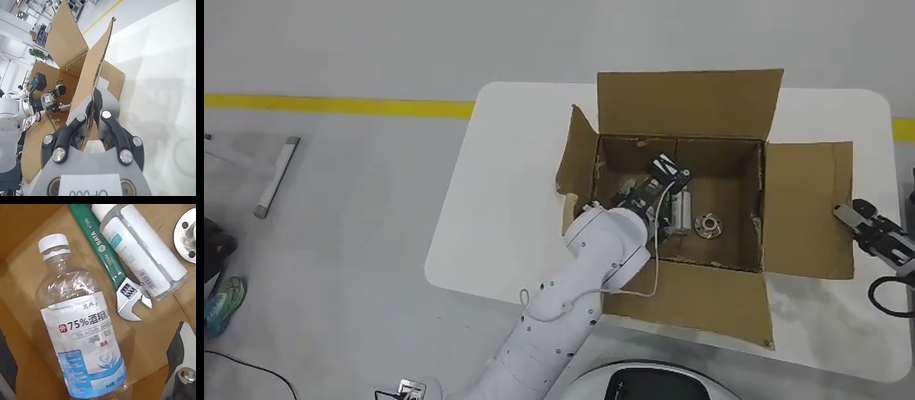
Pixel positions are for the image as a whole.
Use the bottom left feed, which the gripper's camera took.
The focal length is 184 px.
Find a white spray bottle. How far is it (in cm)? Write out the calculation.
Position in the image: (139, 245)
Edge pixels: (112, 247), (146, 221)
Span in the image = sqrt((146 - 112)^2 + (247 - 221)^2) = 43 px
Physical span: about 3.8 cm
Distance = focal length * physical span / span in the image = 184 * 3.8 / 43 = 16.3 cm
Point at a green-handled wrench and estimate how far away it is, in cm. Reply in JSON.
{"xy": [99, 243], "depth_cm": 19.8}
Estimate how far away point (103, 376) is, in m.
0.169
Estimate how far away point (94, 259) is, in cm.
21.1
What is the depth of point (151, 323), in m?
0.211
